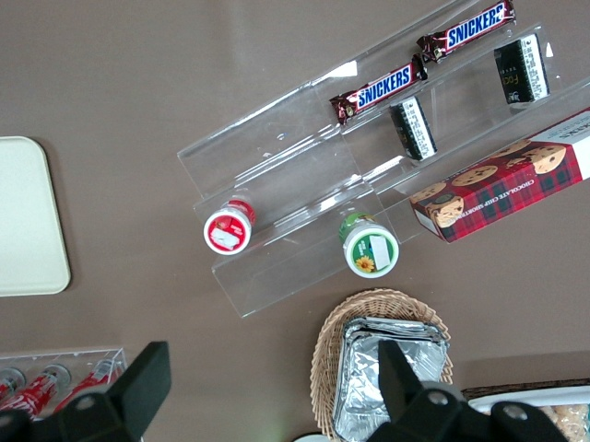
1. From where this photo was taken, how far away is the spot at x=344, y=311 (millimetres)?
roughly 588 millimetres
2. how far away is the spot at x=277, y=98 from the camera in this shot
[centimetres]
roughly 53.7 centimetres
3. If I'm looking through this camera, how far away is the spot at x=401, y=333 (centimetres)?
roughly 55.4 centimetres
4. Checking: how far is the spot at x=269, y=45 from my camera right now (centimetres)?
roughly 52.4 centimetres
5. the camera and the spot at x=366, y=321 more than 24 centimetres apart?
yes
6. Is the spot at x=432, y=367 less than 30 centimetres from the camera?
no
